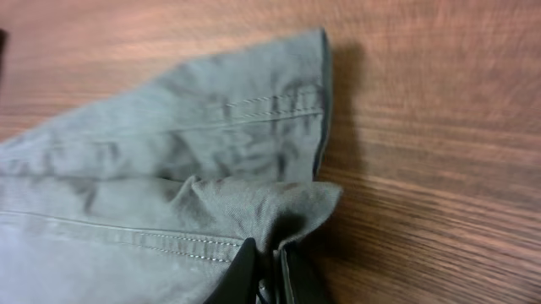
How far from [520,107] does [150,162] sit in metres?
0.189

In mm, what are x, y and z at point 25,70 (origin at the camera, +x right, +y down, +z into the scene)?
(-280, -93, 315)

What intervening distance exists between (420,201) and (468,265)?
1.03 inches

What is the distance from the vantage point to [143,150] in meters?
0.186

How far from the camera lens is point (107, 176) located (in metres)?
0.203

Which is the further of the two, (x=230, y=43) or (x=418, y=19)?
(x=230, y=43)

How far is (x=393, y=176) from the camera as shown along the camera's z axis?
111 millimetres

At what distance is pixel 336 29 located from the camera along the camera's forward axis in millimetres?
130

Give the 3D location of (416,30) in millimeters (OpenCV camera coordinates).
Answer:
(62, -50, 113)

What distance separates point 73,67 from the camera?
0.843ft

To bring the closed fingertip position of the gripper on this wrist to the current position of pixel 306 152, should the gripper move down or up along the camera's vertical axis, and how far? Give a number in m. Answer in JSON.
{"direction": "up", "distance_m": 0.034}

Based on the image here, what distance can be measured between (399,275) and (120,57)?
240 millimetres

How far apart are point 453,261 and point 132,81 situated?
0.223 meters

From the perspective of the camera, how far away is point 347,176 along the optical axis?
4.75 inches

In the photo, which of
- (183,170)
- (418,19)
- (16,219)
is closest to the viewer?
(418,19)

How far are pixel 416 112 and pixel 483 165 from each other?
30mm

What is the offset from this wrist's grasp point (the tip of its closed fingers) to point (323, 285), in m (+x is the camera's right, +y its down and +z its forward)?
(0.025, 0.024, 0.026)

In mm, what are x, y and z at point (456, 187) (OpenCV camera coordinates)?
(70, 13, 100)

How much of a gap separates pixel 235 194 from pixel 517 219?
0.110 metres

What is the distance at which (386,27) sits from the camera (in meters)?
0.119

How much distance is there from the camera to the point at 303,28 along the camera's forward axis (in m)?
0.139

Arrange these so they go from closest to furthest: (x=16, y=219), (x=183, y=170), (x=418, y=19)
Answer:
(x=418, y=19), (x=183, y=170), (x=16, y=219)

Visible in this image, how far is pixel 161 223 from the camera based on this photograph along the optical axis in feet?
0.539

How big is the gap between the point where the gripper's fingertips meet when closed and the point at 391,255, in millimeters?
52

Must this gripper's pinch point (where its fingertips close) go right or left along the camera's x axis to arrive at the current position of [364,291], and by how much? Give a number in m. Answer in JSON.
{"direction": "right", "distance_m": 0.040}

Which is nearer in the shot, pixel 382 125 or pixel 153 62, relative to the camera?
pixel 382 125

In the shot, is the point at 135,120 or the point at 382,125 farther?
the point at 135,120
